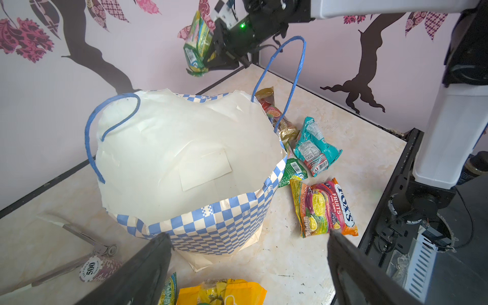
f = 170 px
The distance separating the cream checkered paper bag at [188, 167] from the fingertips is 36.7 centimetres.
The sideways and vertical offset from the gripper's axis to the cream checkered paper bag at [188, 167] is 14.4 centimetres to the left and 15.3 centimetres down.
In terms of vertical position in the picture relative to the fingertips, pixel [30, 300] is further down.
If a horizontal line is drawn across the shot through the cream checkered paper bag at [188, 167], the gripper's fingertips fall below it.
